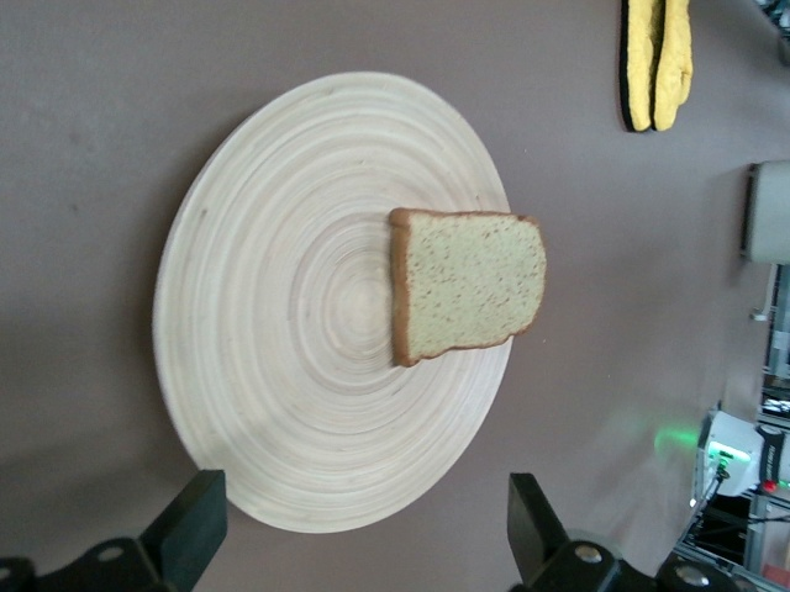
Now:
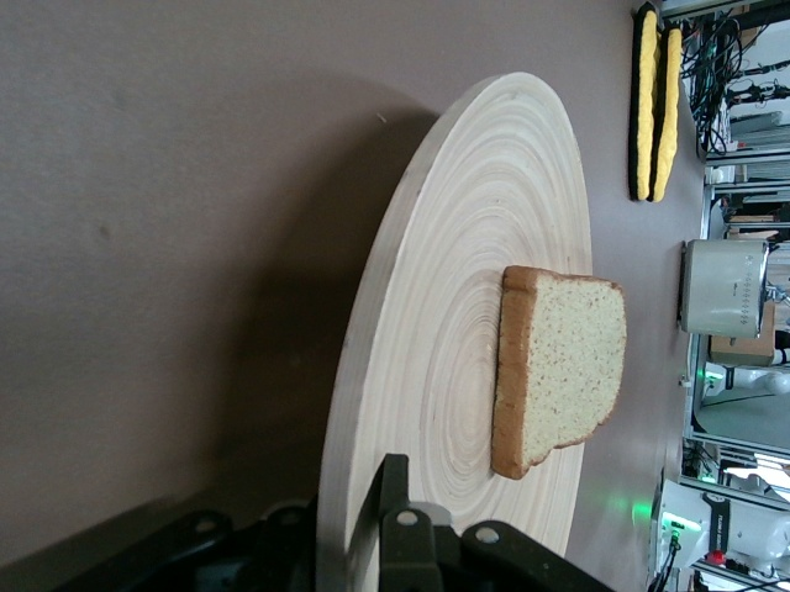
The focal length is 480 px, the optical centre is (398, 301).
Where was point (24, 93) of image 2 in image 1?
[25, 147]
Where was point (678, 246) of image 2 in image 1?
[740, 169]
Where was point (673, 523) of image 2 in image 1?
[721, 452]
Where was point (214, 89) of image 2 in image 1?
[130, 123]
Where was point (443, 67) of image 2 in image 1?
[328, 64]
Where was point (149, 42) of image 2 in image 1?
[86, 107]
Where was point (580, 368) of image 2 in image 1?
[479, 287]
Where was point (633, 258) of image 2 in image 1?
[639, 189]
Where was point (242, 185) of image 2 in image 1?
[157, 175]
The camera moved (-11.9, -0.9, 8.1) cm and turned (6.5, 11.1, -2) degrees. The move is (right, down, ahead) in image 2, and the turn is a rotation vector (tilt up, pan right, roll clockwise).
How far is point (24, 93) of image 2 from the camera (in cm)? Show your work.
Match in image 1: (25, 147)
Lens distortion: small
With the camera's turn undone = (25, 147) rotated by (-6.5, -11.1, 2) degrees = (-129, 165)
Parallax in x = -129 − 24 = -153 px
Pixels from centre = -129 − 398 = -527 px
Depth = (focal length × move right − pixels from centre × move ahead) ÷ parallax = (480 × (-11.9) − (-527) × 8.1) ÷ (-153) = (-5712 − (-4268.7)) ÷ (-153) = -1443.3 ÷ (-153) = 9.4 cm
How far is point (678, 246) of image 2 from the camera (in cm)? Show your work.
Match in image 1: (740, 169)
Lens distortion: small
With the camera's turn undone = (740, 169) rotated by (-6.5, -11.1, 2) degrees = (613, 246)
Parallax in x = 613 − 678 = -65 px
Pixels from centre = 613 − 398 = 215 px
Depth = (focal length × move right − pixels from centre × move ahead) ÷ parallax = (480 × (-11.9) − 215 × 8.1) ÷ (-65) = (-5712 − 1741.5) ÷ (-65) = -7453.5 ÷ (-65) = 114.7 cm
